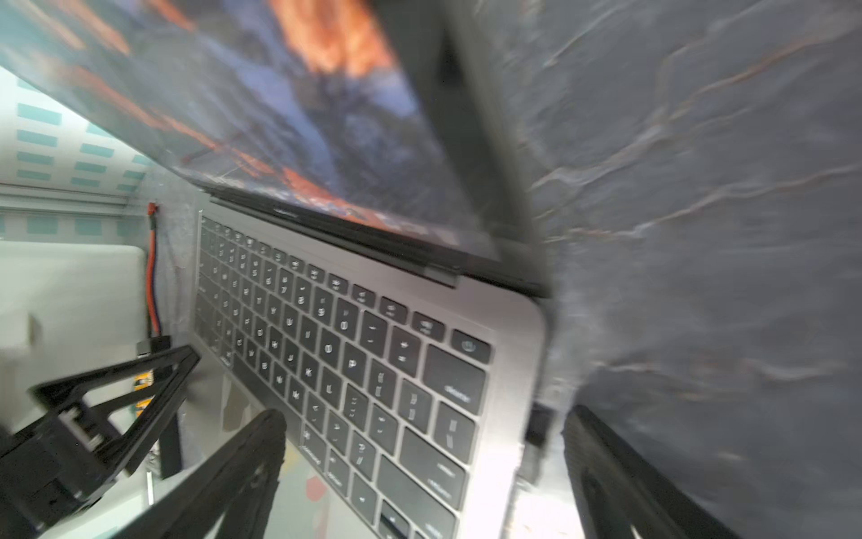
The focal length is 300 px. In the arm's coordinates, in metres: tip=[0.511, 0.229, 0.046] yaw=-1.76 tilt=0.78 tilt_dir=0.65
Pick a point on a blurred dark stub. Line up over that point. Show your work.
Blurred dark stub: pixel (541, 424)
Spot straight below the gripper: (461, 407)
Gap right in the image ~ 0.028 m
Gap up in the image ~ 0.001 m
Image right, in the arm's axes = (cos(yaw), sin(yaw)) = (cos(-1.76), sin(-1.76)) = (-0.188, -0.982)
Image up, in the arm's axes = (-sin(yaw), cos(yaw)) = (0.982, -0.188)
Move = gap right * image right + gap up * image up = 0.028 * (-0.188, -0.982) + 0.001 * (0.982, -0.188) = (-0.004, -0.028) m
New position = tip + move = (0.511, 0.229) + (-0.004, -0.028) = (0.507, 0.201) m
Distance to move = sqrt((-0.004)**2 + (-0.028)**2) = 0.028 m
Lined up before the move (within 0.02 m)? 0.028 >= 0.02, so no
